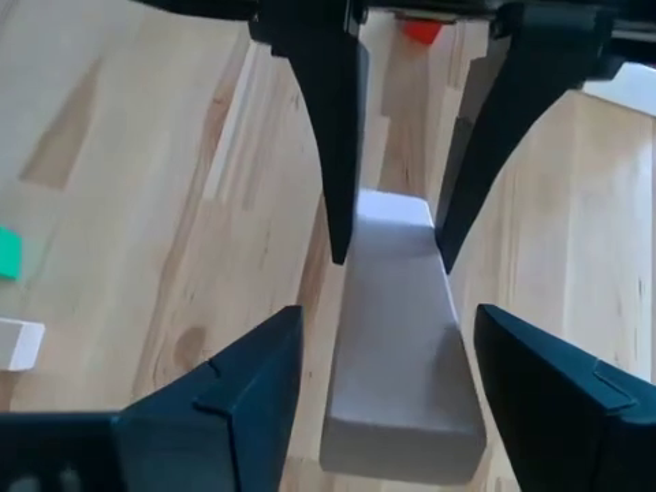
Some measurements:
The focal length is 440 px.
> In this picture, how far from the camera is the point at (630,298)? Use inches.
15.0
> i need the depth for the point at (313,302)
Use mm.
338
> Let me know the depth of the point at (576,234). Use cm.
38.8
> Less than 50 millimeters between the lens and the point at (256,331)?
No.
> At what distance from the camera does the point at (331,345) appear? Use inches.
13.1
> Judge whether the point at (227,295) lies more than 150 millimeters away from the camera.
Yes.
